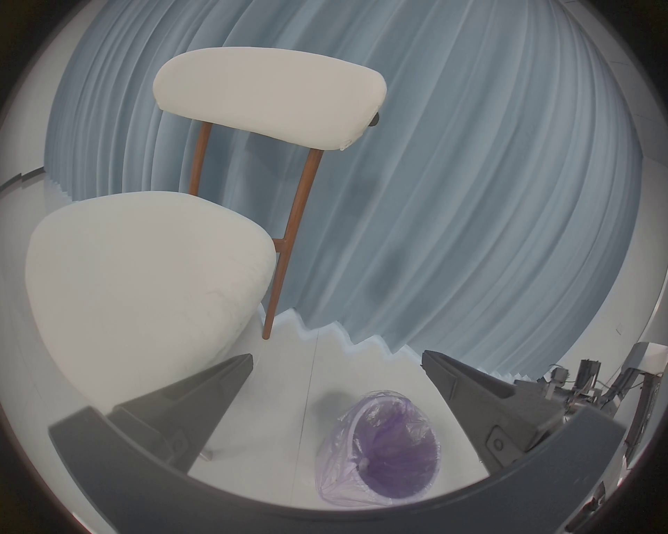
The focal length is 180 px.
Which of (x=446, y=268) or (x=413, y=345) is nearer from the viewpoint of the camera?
(x=446, y=268)

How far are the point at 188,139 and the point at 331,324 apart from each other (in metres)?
0.860

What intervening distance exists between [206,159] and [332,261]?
48.5 cm

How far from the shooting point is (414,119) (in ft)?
1.121

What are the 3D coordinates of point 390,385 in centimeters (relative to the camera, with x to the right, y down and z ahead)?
(22.8, 47.9, 63.4)

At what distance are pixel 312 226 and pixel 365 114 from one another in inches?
13.88

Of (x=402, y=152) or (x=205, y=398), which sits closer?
(x=205, y=398)

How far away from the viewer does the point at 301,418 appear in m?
0.425

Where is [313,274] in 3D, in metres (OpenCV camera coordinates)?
(-0.075, 0.028, 0.652)

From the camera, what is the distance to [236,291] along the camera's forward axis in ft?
0.580

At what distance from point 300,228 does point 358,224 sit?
0.158 meters

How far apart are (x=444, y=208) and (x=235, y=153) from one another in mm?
607

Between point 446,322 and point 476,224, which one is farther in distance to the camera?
point 446,322

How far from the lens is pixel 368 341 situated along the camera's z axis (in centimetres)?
79.6

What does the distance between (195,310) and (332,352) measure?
0.634m

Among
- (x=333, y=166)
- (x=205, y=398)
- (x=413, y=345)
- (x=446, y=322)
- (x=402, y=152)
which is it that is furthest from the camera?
(x=413, y=345)

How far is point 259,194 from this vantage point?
48.2 cm

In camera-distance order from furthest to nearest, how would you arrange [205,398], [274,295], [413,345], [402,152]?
[413,345]
[274,295]
[402,152]
[205,398]

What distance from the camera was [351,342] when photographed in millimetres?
755

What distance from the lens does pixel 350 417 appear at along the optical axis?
28.5 cm

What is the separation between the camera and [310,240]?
548mm

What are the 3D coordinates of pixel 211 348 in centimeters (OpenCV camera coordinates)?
(-10.3, 6.8, 12.7)

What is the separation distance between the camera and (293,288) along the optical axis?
65.0 centimetres
